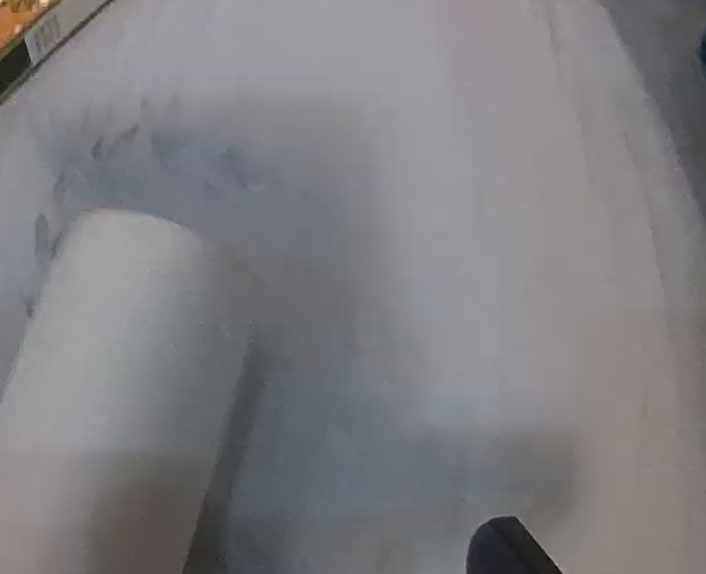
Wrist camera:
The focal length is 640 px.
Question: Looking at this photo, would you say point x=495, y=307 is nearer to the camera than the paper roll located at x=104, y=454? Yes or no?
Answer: no

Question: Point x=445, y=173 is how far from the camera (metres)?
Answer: about 0.178 m

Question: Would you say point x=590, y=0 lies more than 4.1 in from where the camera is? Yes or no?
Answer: yes

